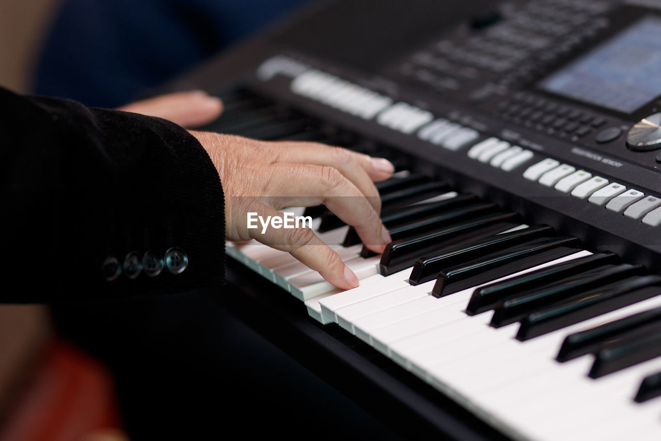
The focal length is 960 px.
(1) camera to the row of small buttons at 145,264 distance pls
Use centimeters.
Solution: 48.1 cm.
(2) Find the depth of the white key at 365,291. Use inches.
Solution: 18.8 in.
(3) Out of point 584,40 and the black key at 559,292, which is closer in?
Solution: The black key at 559,292.
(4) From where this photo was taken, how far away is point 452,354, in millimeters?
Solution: 420 mm.
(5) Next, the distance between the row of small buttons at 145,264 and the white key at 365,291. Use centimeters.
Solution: 11.1 cm.
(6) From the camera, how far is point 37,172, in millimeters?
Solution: 443 mm.
